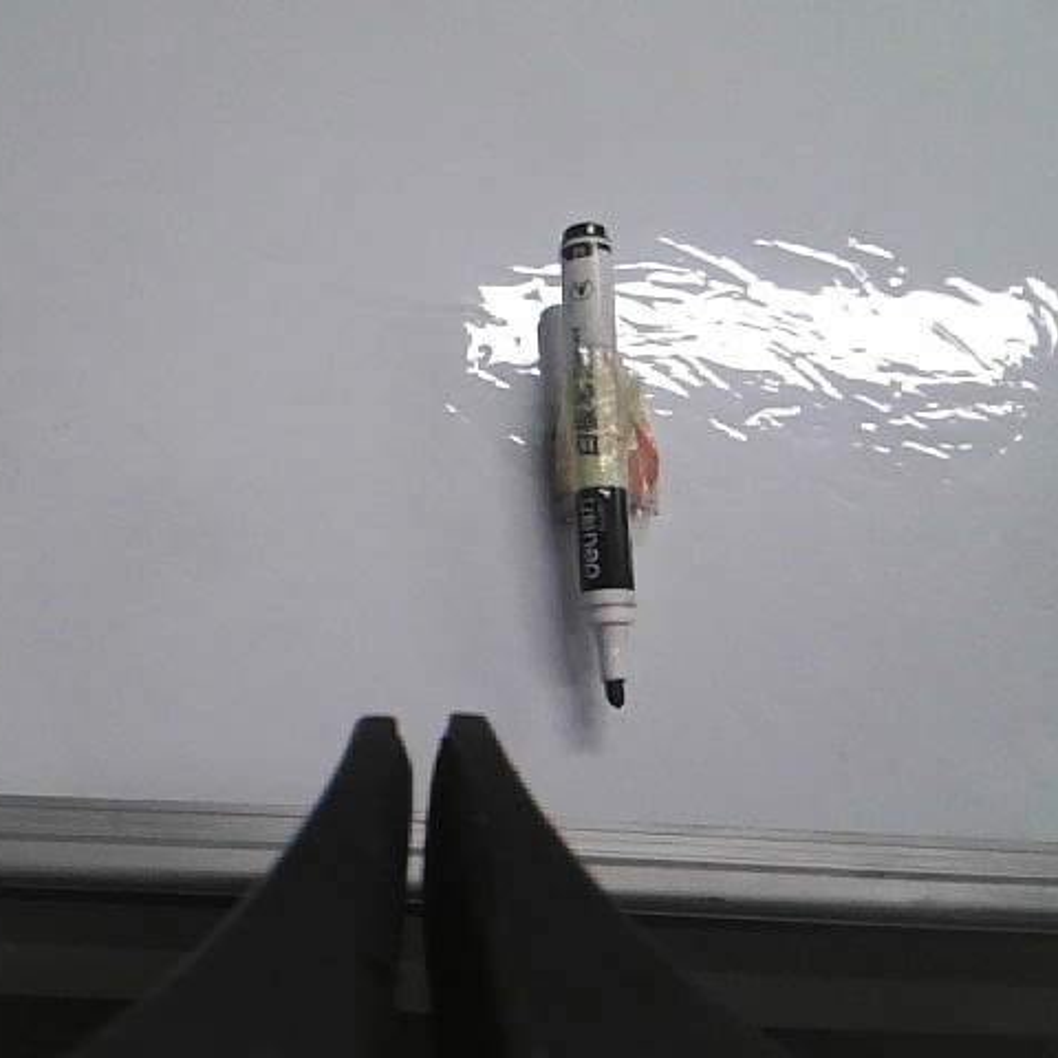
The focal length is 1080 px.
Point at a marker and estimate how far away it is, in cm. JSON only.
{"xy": [594, 408], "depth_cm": 29.6}
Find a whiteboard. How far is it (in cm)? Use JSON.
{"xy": [133, 417], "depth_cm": 31.6}
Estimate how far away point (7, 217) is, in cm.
33.6
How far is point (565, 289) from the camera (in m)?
0.31
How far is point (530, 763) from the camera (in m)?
0.29
